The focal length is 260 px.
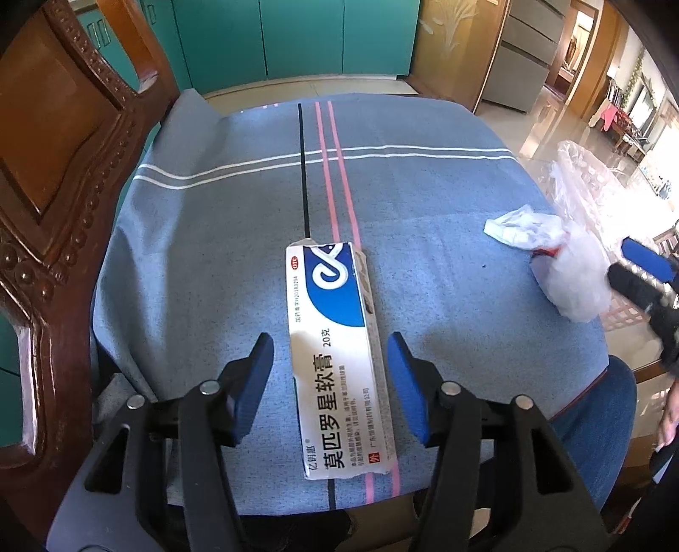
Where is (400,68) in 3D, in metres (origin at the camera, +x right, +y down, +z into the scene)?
(0.430, -1.235, 1.164)

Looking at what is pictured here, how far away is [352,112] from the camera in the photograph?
0.254m

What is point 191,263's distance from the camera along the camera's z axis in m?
0.176

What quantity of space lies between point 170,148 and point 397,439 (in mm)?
310

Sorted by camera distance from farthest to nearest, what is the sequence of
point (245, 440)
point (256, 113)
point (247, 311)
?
point (256, 113)
point (247, 311)
point (245, 440)

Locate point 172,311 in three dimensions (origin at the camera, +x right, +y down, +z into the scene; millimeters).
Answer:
(-110, 26, 159)

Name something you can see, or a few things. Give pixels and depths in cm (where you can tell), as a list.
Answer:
- white-and-blue ointment box [338,353]: 12.7 cm
- carved wooden chair [55,178]
- blue tablecloth [220,254]: 17.9 cm

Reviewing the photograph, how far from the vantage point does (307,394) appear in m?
0.118

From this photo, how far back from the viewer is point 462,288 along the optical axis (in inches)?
6.49

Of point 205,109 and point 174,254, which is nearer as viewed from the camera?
point 174,254

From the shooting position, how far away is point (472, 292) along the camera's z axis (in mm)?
163

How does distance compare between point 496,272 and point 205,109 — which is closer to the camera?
point 496,272

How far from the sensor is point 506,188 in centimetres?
20.9

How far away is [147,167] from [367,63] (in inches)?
58.83

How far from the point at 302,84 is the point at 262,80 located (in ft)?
0.759

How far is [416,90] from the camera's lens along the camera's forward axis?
1193 millimetres

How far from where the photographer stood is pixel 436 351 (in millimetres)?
146

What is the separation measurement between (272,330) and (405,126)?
248 mm
